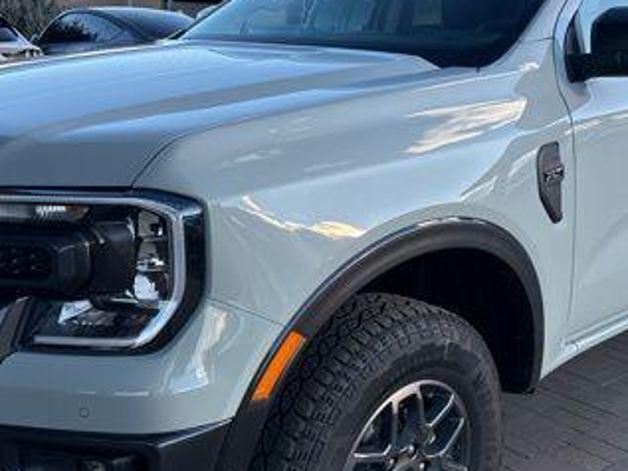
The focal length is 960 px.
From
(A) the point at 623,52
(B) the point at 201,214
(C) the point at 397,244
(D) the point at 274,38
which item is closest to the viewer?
(B) the point at 201,214

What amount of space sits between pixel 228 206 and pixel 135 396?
1.37ft

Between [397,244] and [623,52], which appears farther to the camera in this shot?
[623,52]

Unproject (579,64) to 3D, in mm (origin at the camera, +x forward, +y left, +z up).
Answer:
(2866, -802, 518)

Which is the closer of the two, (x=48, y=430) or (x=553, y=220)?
(x=48, y=430)

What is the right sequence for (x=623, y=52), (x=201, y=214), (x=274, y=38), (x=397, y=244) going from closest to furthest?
1. (x=201, y=214)
2. (x=397, y=244)
3. (x=623, y=52)
4. (x=274, y=38)

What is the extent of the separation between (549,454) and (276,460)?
1.77 m

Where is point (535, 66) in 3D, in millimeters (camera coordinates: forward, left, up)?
(2775, -648, 495)

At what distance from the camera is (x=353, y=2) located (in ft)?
11.3

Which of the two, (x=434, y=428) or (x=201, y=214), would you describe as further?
(x=434, y=428)

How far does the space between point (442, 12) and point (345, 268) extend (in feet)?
4.38

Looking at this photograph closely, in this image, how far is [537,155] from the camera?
8.83 ft

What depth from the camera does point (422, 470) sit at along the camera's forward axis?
252 cm

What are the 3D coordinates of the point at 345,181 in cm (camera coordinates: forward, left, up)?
(220, -7, 13)

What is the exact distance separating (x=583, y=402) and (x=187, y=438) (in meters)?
2.53

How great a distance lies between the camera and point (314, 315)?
212 cm

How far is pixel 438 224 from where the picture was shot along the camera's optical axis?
2.39 metres

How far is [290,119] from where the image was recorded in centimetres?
217

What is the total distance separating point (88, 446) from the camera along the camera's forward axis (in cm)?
195

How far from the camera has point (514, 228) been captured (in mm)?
2619

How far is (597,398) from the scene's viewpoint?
4.08 metres

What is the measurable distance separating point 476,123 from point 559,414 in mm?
1817

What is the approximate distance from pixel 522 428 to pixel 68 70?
2217mm
